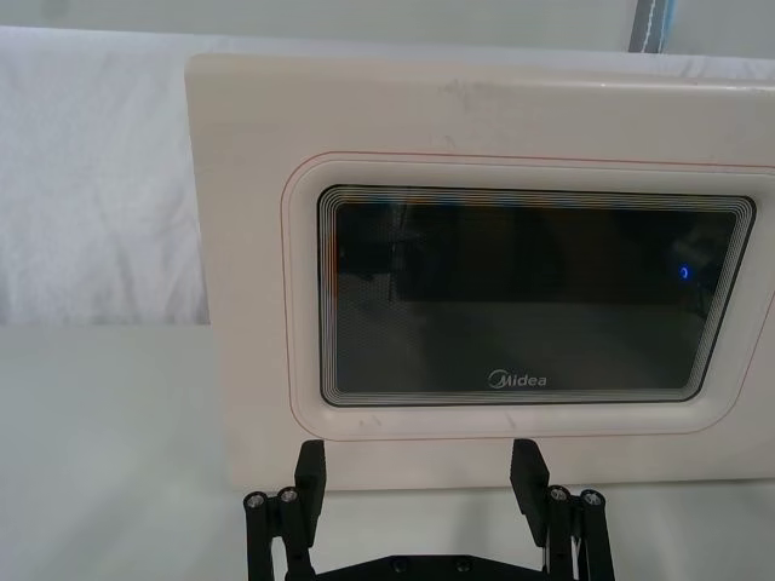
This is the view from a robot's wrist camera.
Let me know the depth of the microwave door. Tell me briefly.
Close to 25.6 cm.
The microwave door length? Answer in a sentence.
I'd put the microwave door at 22.6 cm.
